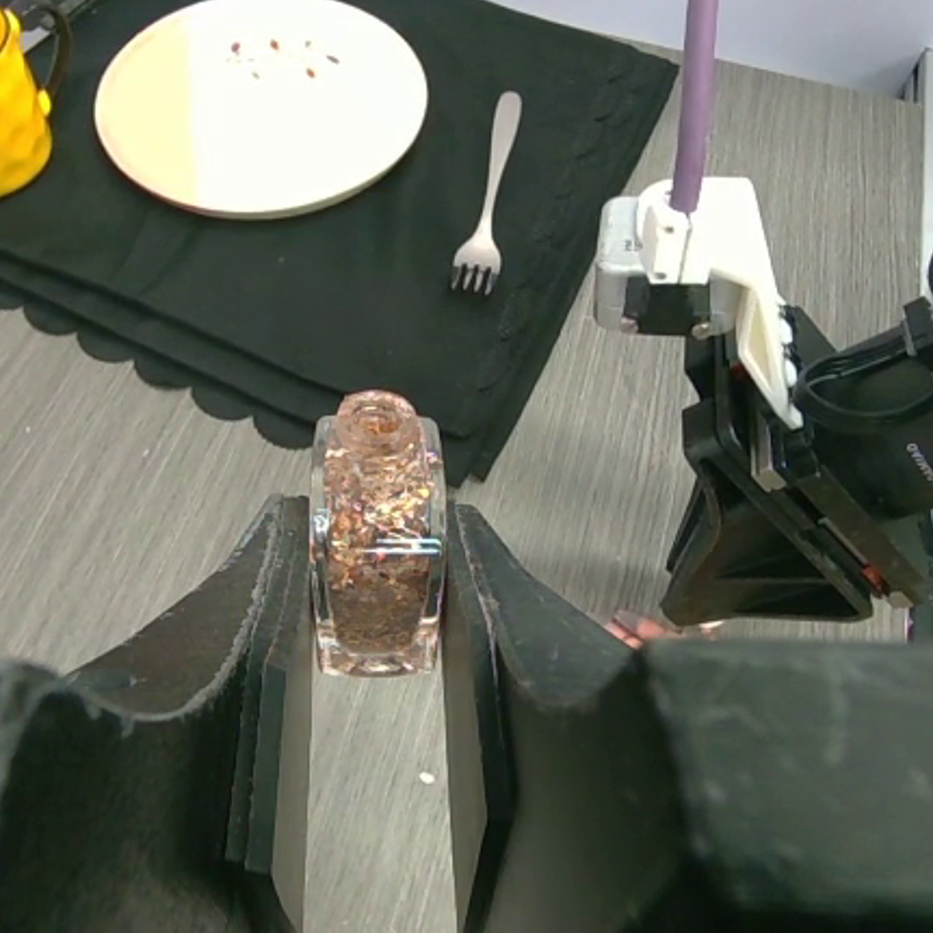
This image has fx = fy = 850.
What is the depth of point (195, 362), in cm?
44.5
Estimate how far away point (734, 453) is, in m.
0.254
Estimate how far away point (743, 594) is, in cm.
31.9
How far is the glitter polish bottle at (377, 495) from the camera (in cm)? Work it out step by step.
Actual size ≈ 4.4 cm
Opposite edges: (377, 392), (377, 674)
Size in pixels = 674 - 392 = 282 px
Distance from the camera = focal length * actual size / size in pixels = 850 * 4.4 / 282 = 13.3 cm
